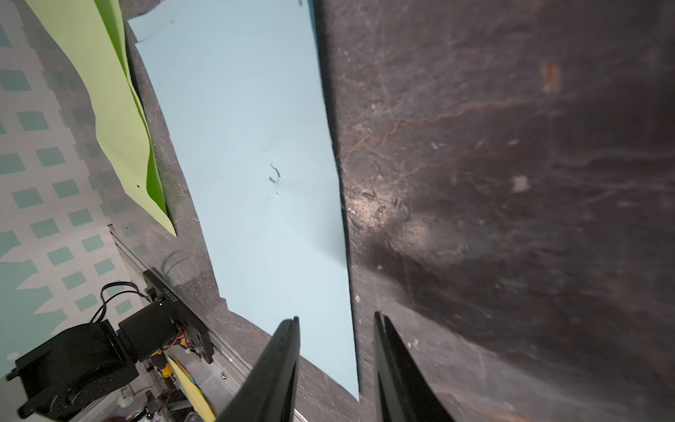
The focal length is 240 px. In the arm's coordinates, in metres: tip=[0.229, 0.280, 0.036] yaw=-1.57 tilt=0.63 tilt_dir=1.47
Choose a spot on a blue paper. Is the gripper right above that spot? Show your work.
Blue paper: pixel (230, 62)
Spot straight below the gripper: (366, 295)
Gap right in the picture ~ -0.078 m
Gap up in the picture ~ 0.098 m
Picture right, in the arm's axes = (cos(yaw), sin(yaw)) = (cos(-1.57), sin(-1.57)) = (0.001, -1.000)
Picture up, in the arm's axes = (-sin(yaw), cos(yaw)) = (1.000, 0.001)
Move = gap right * picture right + gap up * picture up = -0.078 * (0.001, -1.000) + 0.098 * (1.000, 0.001) = (0.098, 0.078) m
Target = tip + move = (0.229, 0.280) + (0.098, 0.078) = (0.327, 0.358) m
Distance to move = sqrt(0.098**2 + 0.078**2) = 0.125 m
Lined up (within 0.02 m)? 0.125 >= 0.02, so no
